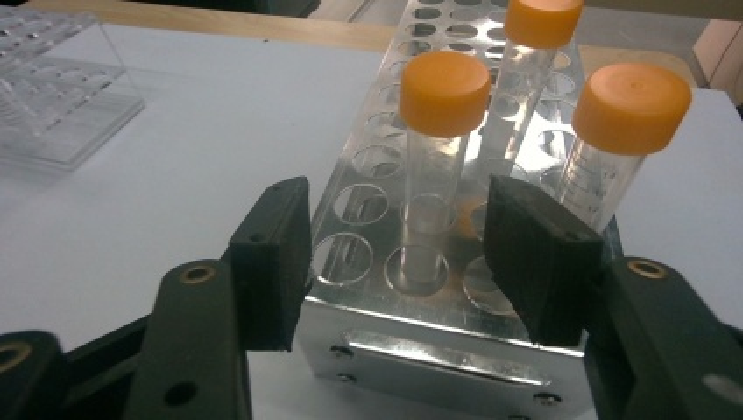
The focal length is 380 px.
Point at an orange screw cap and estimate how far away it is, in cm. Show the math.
Pixel: (540, 20)
Endpoints: (505, 24), (575, 24)
Size in the image = 575 - 505 = 70 px
Real size ≈ 2.0 cm
Distance = focal length * real size / size in the image = 380 * 2.0 / 70 = 10.9 cm
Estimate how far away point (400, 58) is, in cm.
20.3
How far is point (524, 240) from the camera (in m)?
0.081
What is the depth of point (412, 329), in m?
0.110
